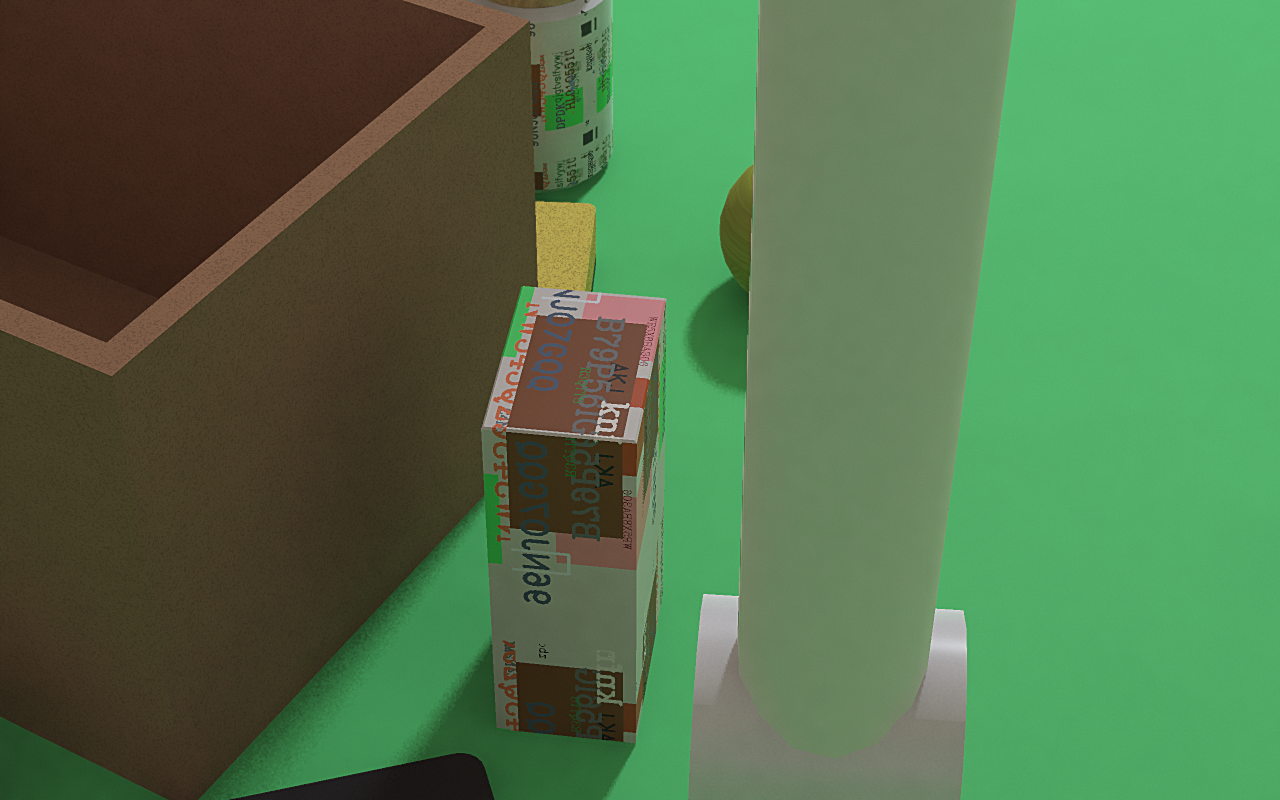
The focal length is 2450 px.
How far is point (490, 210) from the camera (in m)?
1.01
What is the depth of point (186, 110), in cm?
110.7
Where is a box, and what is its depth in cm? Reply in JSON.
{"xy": [576, 511], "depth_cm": 90.4}
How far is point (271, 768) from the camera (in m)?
0.97
